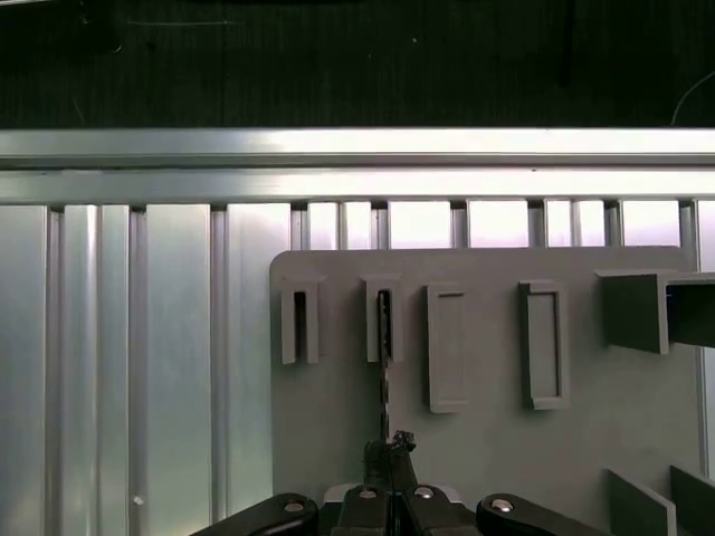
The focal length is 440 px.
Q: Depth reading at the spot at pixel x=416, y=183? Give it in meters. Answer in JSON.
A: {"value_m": 0.222}
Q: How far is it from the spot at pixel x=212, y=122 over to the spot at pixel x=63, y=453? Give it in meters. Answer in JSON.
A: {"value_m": 0.969}
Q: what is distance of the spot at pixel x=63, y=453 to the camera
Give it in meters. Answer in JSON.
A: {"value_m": 0.211}
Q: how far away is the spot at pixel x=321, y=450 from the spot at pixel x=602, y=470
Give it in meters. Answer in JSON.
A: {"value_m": 0.137}
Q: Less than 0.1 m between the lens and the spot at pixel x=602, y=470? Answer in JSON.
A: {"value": false}
